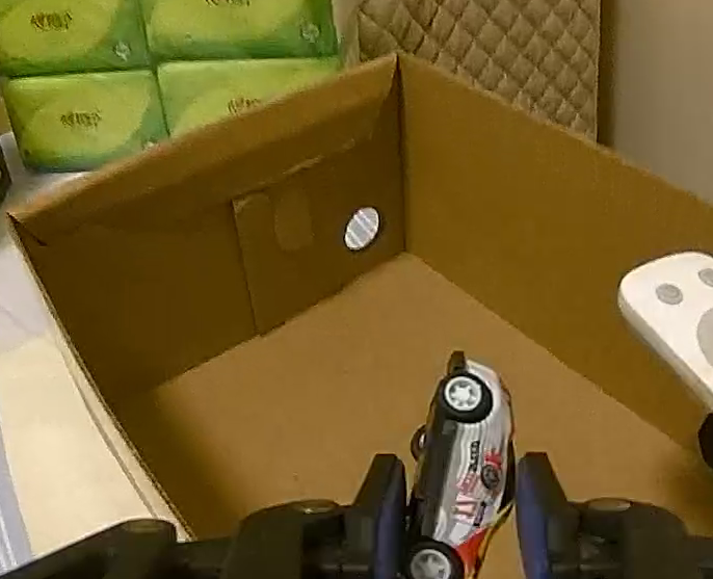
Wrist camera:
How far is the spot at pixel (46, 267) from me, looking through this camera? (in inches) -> 12.4
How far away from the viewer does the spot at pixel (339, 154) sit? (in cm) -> 38.6
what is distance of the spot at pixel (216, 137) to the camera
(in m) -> 0.338
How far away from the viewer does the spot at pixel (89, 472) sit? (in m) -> 0.355
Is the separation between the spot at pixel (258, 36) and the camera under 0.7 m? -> Yes
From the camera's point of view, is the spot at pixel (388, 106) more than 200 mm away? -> Yes
